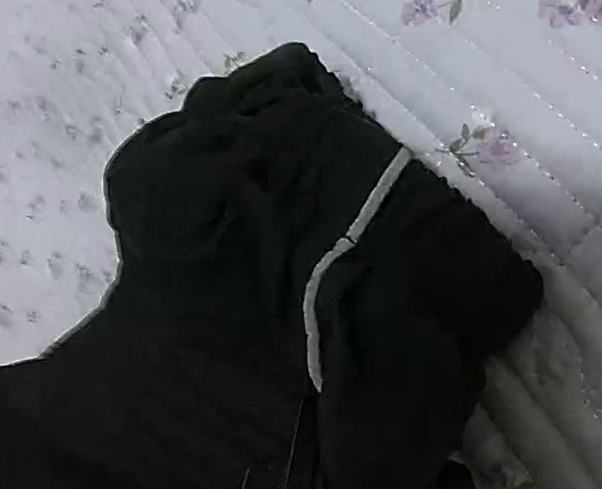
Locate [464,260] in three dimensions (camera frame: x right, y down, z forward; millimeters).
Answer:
(31, 3, 105)

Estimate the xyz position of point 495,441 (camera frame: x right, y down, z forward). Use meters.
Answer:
(0.041, 0.042, 0.110)

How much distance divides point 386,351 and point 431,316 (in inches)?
0.51

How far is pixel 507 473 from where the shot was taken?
0.106m

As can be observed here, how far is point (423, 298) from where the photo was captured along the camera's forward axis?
10.4 centimetres

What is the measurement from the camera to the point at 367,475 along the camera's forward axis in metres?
0.085

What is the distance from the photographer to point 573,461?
0.101 meters

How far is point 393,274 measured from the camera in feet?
0.344

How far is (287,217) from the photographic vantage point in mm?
123

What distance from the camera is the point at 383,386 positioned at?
0.305ft

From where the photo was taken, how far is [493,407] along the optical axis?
0.366 ft

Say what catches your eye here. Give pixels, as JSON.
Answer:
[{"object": "black garment", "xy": [217, 357]}]
